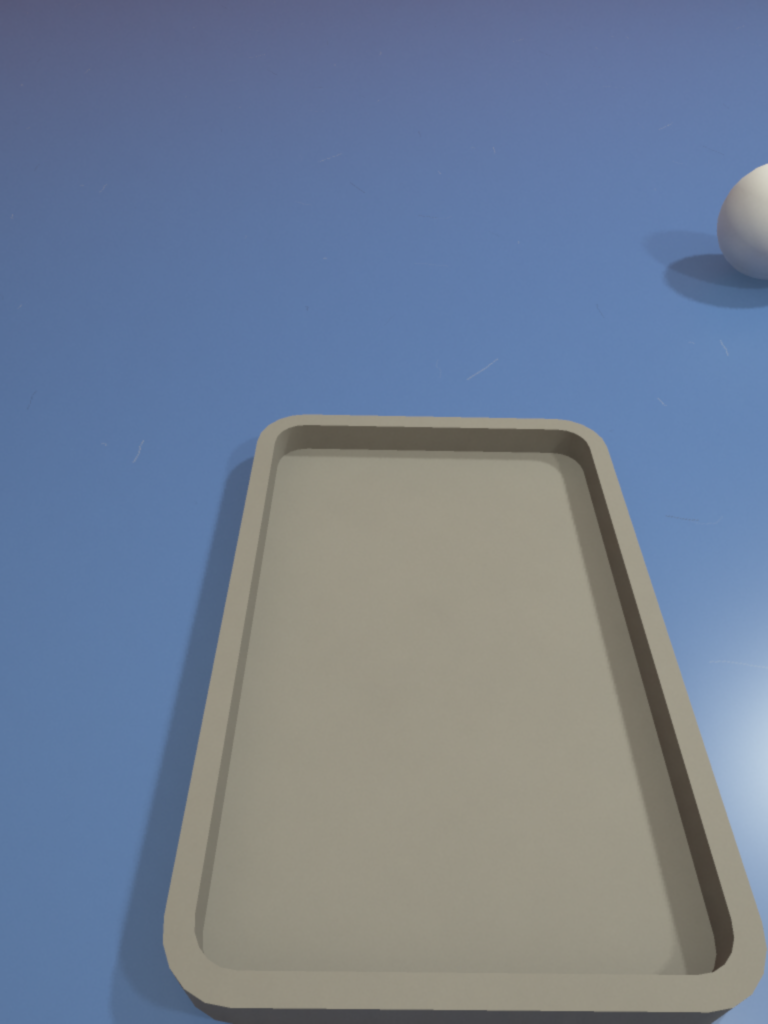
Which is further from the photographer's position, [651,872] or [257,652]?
[257,652]

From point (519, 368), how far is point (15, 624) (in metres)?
0.22

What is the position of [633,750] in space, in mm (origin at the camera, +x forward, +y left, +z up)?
(199, -66, -63)

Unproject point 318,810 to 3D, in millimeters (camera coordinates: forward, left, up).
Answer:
(185, 16, -74)

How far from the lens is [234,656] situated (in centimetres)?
20.4

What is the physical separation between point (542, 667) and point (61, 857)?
0.13m

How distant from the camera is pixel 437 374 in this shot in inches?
12.87

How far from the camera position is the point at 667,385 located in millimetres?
324

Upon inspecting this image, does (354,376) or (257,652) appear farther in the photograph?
(354,376)

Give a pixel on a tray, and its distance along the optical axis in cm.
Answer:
[451, 749], 19.8 cm

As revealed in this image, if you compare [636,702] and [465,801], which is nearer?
[465,801]

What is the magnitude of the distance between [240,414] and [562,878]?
0.674 feet

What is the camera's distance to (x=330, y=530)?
0.25 m

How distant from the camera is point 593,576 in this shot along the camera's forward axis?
0.793 feet

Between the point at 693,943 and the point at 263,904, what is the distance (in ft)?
0.32

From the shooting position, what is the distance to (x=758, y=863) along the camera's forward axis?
0.595 ft

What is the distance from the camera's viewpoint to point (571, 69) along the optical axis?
2.217 feet

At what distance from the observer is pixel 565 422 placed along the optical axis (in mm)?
281
